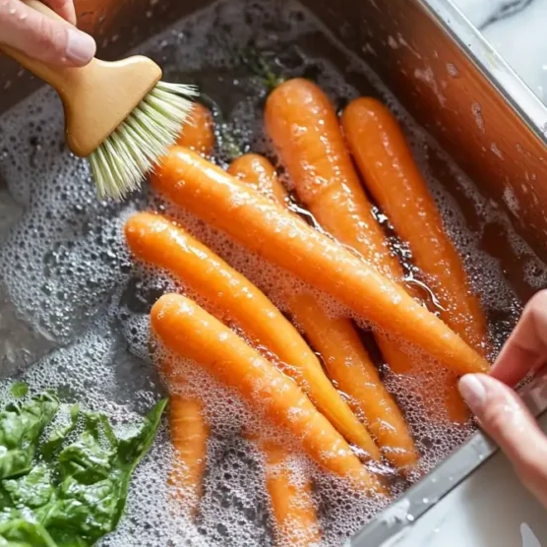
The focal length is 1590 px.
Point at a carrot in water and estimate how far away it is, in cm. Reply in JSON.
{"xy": [339, 200], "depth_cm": 79.2}
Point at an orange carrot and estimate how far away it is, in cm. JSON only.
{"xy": [309, 255], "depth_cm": 76.1}
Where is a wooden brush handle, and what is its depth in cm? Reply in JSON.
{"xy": [91, 88], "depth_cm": 70.2}
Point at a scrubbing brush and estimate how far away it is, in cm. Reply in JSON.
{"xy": [114, 113], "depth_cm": 71.1}
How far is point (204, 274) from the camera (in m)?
0.762
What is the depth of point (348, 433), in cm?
74.1
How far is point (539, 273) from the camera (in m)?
0.781
